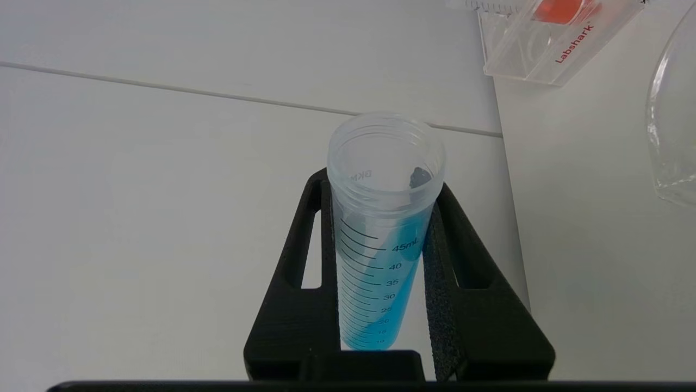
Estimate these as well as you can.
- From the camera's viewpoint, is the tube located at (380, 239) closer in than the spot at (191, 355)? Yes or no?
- Yes.
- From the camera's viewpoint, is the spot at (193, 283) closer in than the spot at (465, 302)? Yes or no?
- No.
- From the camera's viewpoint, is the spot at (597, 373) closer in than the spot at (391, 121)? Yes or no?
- No.
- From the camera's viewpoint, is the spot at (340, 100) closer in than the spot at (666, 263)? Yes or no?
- No.
